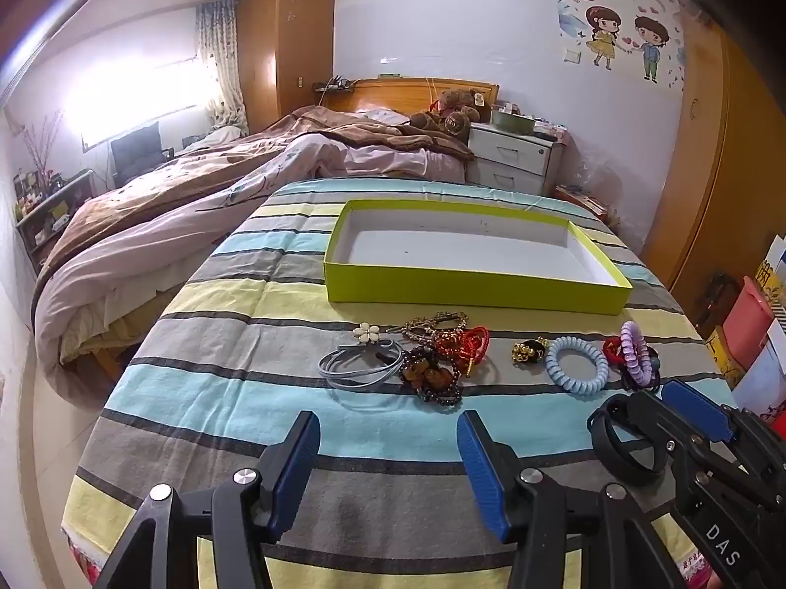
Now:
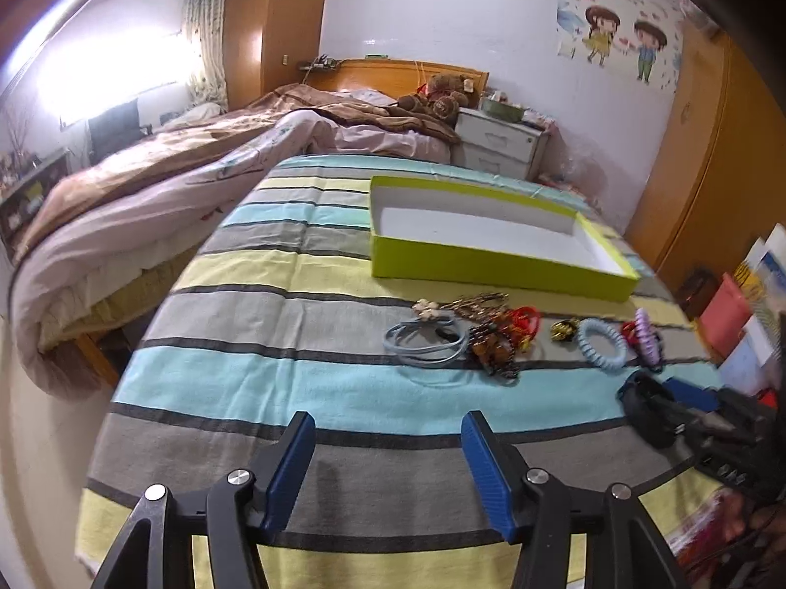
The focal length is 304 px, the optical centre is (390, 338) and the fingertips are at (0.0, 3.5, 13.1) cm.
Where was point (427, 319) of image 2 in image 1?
[366, 343]
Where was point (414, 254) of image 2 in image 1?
[368, 278]
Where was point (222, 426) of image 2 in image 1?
[174, 432]
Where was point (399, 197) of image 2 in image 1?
[376, 219]
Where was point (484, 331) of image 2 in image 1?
[416, 355]
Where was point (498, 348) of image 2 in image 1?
[432, 373]
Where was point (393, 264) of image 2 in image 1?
[347, 289]
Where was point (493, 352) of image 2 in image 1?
[427, 377]
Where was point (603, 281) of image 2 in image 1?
[590, 293]
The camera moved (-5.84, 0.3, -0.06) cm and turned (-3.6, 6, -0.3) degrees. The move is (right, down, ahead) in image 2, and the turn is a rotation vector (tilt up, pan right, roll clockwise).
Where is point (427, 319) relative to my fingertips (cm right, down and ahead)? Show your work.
In image 1: (366, 343)
Lens distortion: small
With the camera's turn undone = (366, 343) rotated by (3.6, -6, 0.3) degrees = (334, 324)
Shift in x = 334 - 427 = -93 px
Pixels from centre = 334 - 390 = -56 px
Depth = (focal length * move right - pixels from centre * move ahead) / shift = (304 * (-5.84) - (-56) * (-0.06)) / (-93) = (-1775.36 - 3.36) / (-93) = -1778.72 / (-93) = 19.1 cm
Right of the camera = (x - centre x) * depth / focal length = (427 - 390) * 19.1 / 304 = 2.3 cm
Down from the camera = (y - centre y) * depth / focal length = (319 - 338) * 19.1 / 304 = -1.2 cm
Offset = (right, down, depth) - fingertips = (2.3, -1.2, 19.1) - (0.0, 3.5, 13.1) = (2.3, -4.7, 6.0) cm
Between the fingers? no
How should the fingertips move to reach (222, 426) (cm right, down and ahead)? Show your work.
In image 1: (174, 432)
Lens distortion: too large to triangulate
Depth ~ 13.0 cm
Right of the camera ~ -8.4 cm
Down from the camera ~ 4.4 cm
Offset = (right, down, depth) - fingertips = (-8.4, 4.4, 13.0) - (0.0, 3.5, 13.1) = (-8.4, 0.9, -0.1) cm
Between the fingers? no
